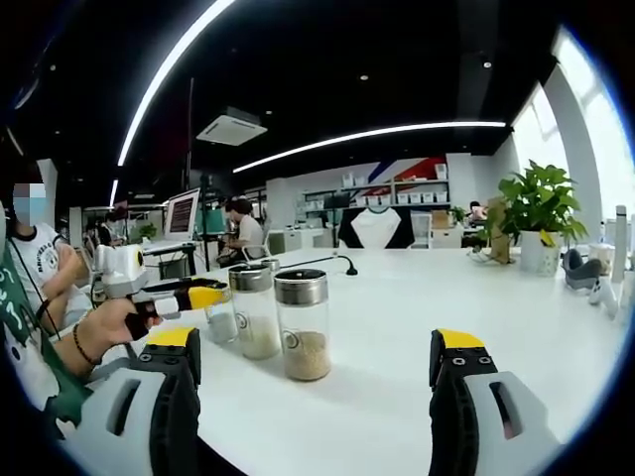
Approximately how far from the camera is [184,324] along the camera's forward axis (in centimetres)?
31.4

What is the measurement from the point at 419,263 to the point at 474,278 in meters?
0.277

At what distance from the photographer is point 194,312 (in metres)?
0.373

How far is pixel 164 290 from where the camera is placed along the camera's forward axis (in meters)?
0.248

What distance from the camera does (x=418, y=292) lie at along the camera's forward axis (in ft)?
1.442

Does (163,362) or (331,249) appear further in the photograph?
(331,249)

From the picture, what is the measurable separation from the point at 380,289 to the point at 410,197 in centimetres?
478.8

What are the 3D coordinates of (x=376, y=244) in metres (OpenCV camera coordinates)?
(0.366, 0.036, 1.228)

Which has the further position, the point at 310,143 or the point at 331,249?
the point at 310,143

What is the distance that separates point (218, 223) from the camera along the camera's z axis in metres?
1.950

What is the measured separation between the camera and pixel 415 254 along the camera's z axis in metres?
0.924

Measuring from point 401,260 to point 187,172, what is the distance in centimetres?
111.7

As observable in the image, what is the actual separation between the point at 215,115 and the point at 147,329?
3.189 metres

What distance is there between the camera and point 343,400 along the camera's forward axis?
159mm

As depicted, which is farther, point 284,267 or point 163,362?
point 284,267

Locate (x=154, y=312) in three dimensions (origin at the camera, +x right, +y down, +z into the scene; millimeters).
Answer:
(-210, 97, 200)

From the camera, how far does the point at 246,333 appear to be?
0.760ft
